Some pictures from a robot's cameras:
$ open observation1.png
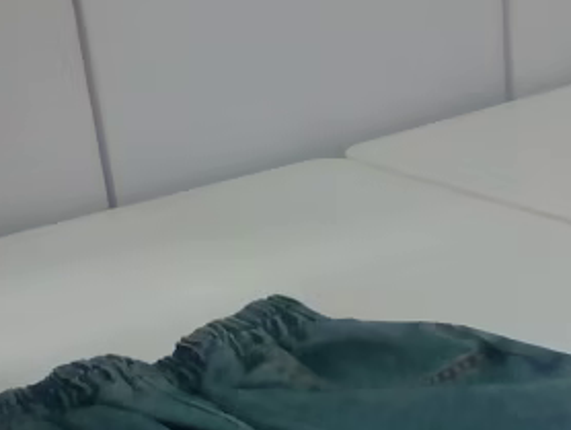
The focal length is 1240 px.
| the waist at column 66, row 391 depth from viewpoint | 627 millimetres |
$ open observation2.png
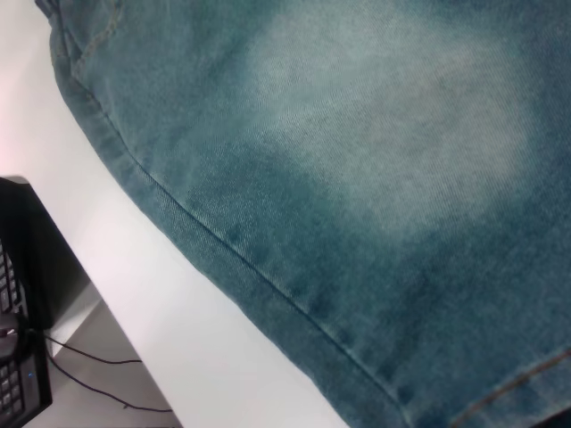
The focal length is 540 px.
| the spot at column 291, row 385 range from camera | 250 millimetres |
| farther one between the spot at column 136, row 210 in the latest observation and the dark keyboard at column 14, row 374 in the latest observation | the dark keyboard at column 14, row 374 in the latest observation |
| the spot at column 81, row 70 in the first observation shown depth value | 966 millimetres |
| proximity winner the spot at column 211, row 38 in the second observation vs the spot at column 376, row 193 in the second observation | the spot at column 376, row 193 in the second observation |
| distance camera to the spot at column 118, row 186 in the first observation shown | 1003 millimetres |
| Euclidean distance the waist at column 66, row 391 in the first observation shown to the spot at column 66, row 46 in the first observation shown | 399 millimetres |
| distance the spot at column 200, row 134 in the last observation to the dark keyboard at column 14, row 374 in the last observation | 503 millimetres |
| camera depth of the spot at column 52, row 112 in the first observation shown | 964 millimetres |
